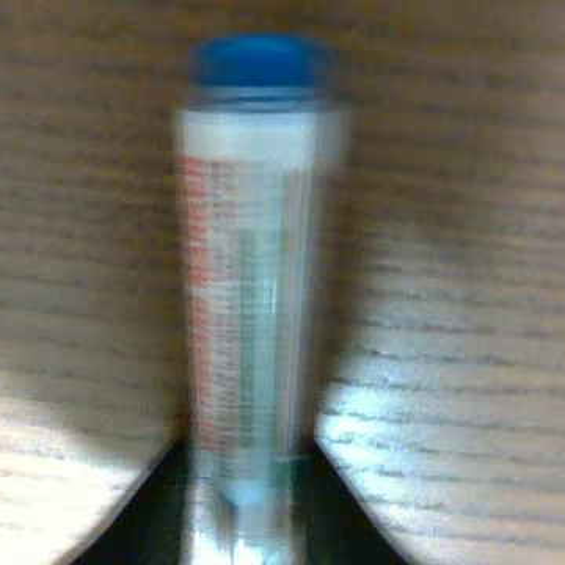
From where this photo was taken, how far away is the blue cap?
A) 0.121 metres
B) 0.064 metres
C) 0.229 metres
Answer: B
Give the true size of the blue cap along its longest axis. In m, please.
Answer: 0.018 metres
